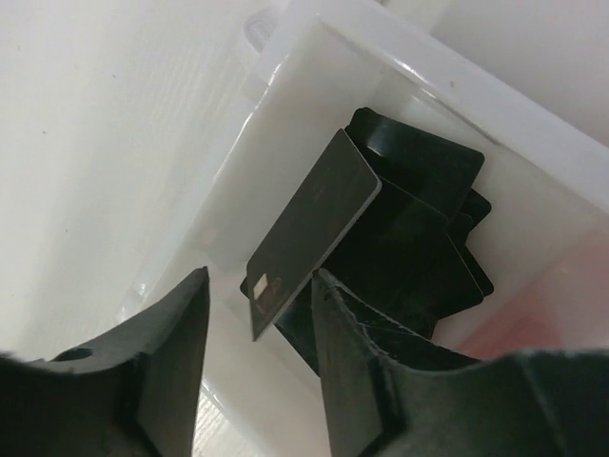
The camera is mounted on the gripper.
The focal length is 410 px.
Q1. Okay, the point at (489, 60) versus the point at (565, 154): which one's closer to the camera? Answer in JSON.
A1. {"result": "point at (565, 154)"}

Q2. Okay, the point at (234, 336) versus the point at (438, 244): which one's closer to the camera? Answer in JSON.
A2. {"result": "point at (438, 244)"}

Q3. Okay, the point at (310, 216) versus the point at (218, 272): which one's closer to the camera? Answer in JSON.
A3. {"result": "point at (310, 216)"}

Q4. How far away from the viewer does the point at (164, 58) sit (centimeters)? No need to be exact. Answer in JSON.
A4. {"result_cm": 22}

